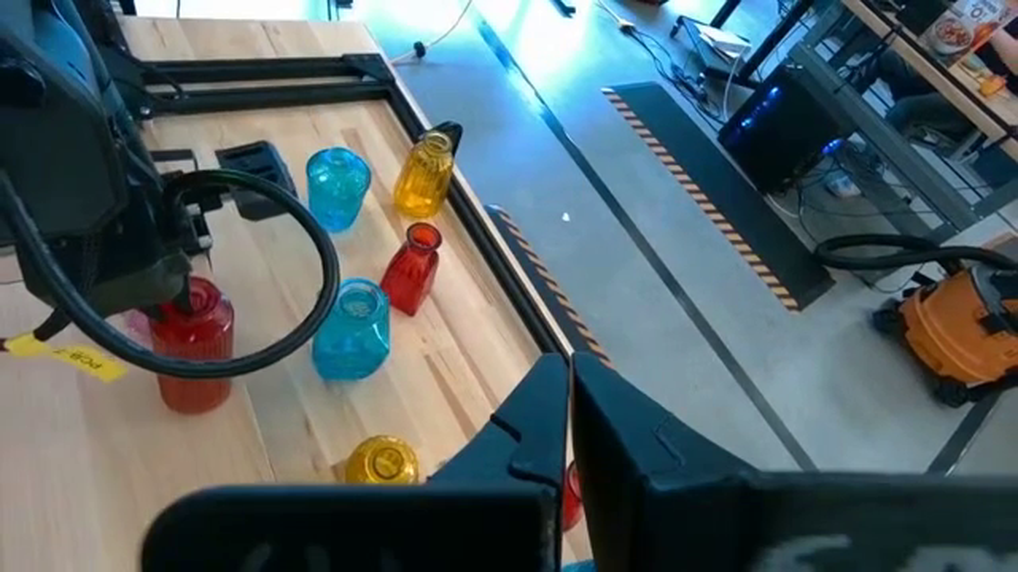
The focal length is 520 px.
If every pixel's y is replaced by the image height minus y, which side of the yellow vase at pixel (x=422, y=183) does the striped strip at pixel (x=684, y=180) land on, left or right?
Right

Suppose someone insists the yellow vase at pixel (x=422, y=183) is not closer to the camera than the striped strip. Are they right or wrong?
Wrong

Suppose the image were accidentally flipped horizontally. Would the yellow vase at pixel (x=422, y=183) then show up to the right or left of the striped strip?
Right

